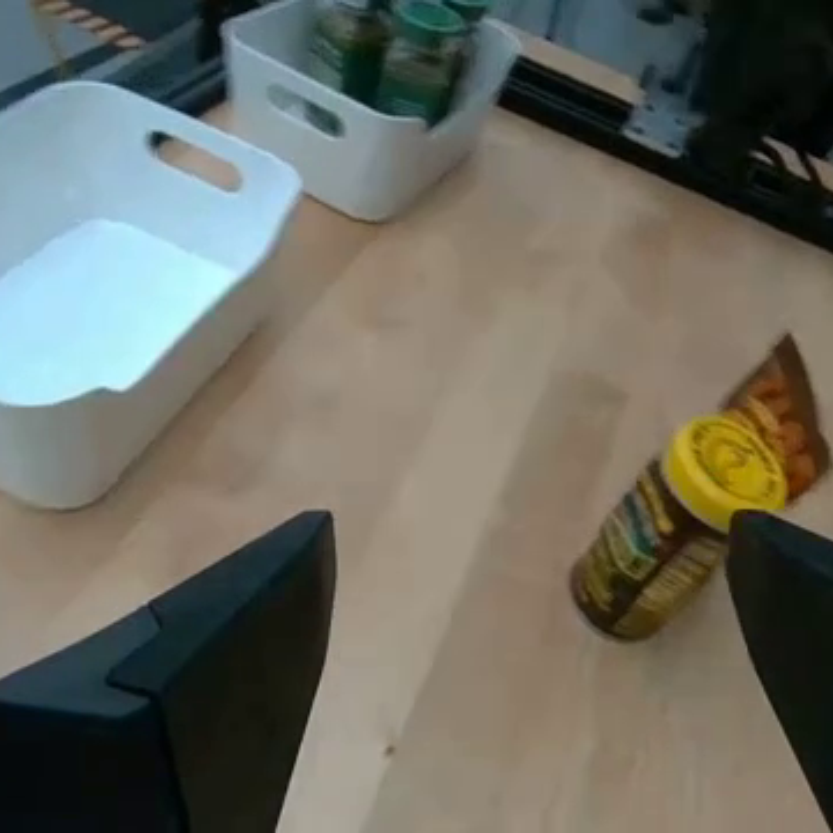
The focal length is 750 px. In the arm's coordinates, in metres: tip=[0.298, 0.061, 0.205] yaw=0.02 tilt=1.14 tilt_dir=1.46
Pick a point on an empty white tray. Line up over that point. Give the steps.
Empty white tray: at (59, 301)
Going straight down, the gripper lands: below the image
Gap right in the image ~ -0.172 m
Gap up in the image ~ 0.254 m
Image right, in the arm's axes = (cos(yaw), sin(yaw)) = (cos(0.02), sin(0.02)) = (1.000, 0.020)
Image up, in the arm's axes = (-sin(yaw), cos(yaw)) = (-0.020, 1.000)
Move = gap right * image right + gap up * image up = -0.172 * (1.000, 0.020) + 0.254 * (-0.020, 1.000) = (-0.177, 0.251) m
Target = tip + move = (0.298, 0.061) + (-0.177, 0.251) = (0.121, 0.312) m
Length of the move = sqrt((-0.177)**2 + 0.251**2) = 0.307 m
Lined up to begin with (within 0.02 m)? 0.307 >= 0.02, so no
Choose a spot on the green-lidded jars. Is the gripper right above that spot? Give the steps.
Green-lidded jars: at (403, 54)
Going straight down, the gripper lands: below the image
Gap right in the image ~ -0.019 m
Gap up in the image ~ 0.440 m
Image right, in the arm's axes = (cos(yaw), sin(yaw)) = (cos(0.02), sin(0.02)) = (1.000, 0.020)
Image up, in the arm's axes = (-sin(yaw), cos(yaw)) = (-0.020, 1.000)
Move = gap right * image right + gap up * image up = -0.019 * (1.000, 0.020) + 0.440 * (-0.020, 1.000) = (-0.028, 0.440) m
Target = tip + move = (0.298, 0.061) + (-0.028, 0.440) = (0.270, 0.501) m
Length of the move = sqrt((-0.028)**2 + 0.440**2) = 0.441 m
Lined up (within 0.02 m)? 0.441 >= 0.02, so no
